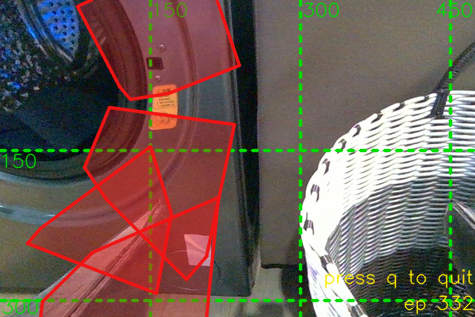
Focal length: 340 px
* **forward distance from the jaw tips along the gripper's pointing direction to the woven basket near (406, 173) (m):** 0.26
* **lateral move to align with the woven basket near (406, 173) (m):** right: 0.16
